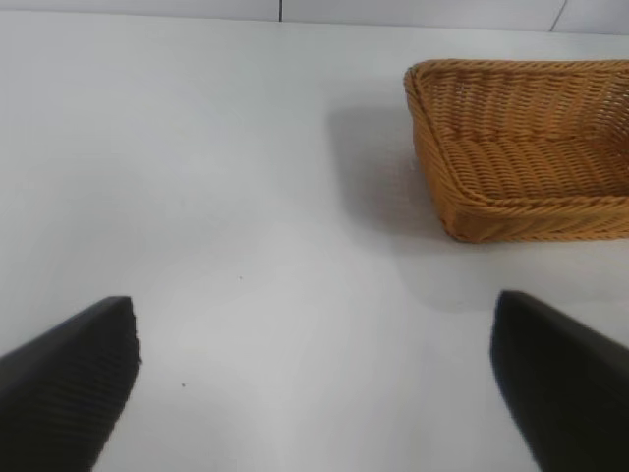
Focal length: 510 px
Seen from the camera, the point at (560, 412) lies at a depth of 9.6 centimeters.
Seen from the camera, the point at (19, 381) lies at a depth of 8.0 centimeters.
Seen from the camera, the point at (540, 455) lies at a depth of 10.5 centimeters.
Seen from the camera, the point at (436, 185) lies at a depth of 42.6 centimeters.
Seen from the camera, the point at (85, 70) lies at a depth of 56.6 centimeters.
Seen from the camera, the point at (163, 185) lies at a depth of 47.2 centimeters.
